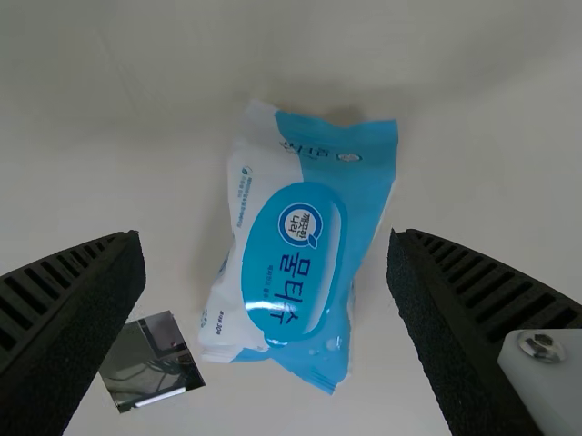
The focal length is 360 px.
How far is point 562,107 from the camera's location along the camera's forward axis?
0.193 m

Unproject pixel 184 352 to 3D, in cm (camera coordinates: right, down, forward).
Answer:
(-7.3, 9.2, 24.2)

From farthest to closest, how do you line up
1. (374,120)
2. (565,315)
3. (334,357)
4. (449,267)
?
(374,120) > (334,357) > (449,267) > (565,315)

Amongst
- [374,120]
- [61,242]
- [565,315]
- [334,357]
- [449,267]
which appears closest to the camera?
[565,315]

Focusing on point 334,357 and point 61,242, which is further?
point 61,242

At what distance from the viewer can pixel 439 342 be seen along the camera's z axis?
78 millimetres

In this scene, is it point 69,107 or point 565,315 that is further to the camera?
point 69,107

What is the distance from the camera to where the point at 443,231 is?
0.210 meters

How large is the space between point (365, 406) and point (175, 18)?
26.8 cm

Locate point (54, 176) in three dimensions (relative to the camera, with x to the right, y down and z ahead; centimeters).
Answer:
(-15.3, -2.6, 22.8)

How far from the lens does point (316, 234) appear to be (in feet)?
0.531

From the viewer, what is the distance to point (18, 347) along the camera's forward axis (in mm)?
65

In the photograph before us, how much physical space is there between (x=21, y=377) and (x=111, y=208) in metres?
0.185

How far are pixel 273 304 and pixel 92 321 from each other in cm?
9.4

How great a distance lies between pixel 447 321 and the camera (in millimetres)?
74

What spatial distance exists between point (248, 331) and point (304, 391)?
3.59 inches

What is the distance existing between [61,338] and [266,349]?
0.123 metres

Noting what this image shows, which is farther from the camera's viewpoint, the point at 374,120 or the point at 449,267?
the point at 374,120

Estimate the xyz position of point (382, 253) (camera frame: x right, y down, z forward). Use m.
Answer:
(0.055, 0.022, 0.216)

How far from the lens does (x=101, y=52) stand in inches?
8.32

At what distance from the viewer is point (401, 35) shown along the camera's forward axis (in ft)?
0.637

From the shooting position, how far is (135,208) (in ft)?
0.743

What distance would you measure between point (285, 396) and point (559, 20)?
27.2 centimetres
